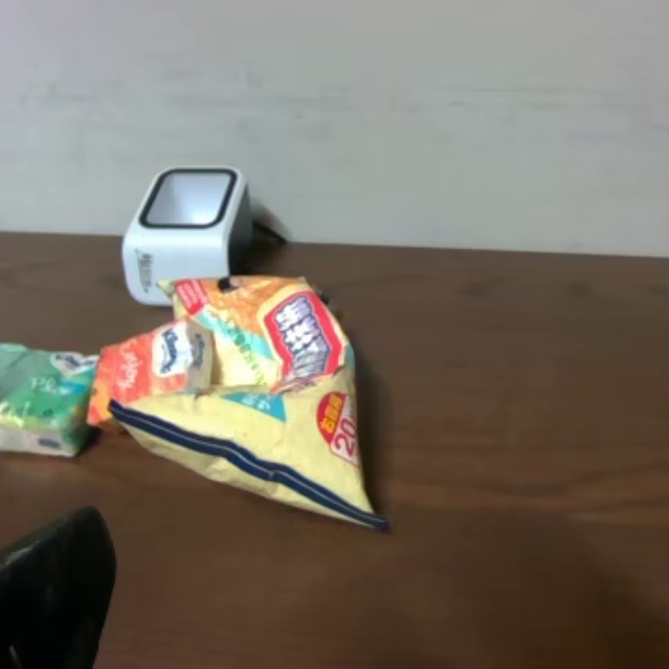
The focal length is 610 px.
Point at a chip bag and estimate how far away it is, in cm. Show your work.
Location: (162, 363)
Endpoints: (92, 395), (212, 343)
Size in the image = sqrt((212 - 92)^2 + (395 - 343)^2) = 131 px
Real size ≈ 7.6 cm
Distance from the camera = focal length * real size / size in the image = 610 * 7.6 / 131 = 35.4 cm
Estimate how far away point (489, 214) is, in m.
0.587
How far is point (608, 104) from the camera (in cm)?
52.4
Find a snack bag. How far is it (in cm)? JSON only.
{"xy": [34, 424], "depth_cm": 33.6}
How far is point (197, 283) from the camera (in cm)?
38.8
